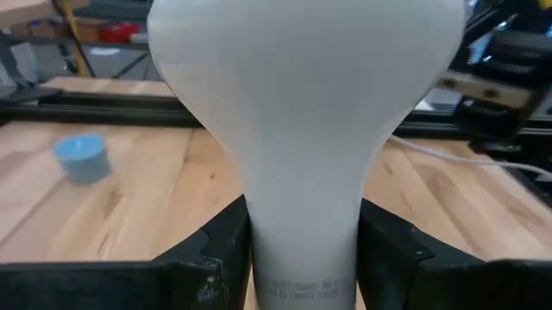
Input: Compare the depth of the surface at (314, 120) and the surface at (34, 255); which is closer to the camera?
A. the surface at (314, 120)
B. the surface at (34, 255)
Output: A. the surface at (314, 120)
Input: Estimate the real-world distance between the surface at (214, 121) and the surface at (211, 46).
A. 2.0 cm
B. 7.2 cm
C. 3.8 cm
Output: A. 2.0 cm
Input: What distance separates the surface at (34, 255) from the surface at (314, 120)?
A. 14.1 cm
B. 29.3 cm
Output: B. 29.3 cm
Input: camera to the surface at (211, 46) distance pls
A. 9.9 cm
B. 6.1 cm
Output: B. 6.1 cm
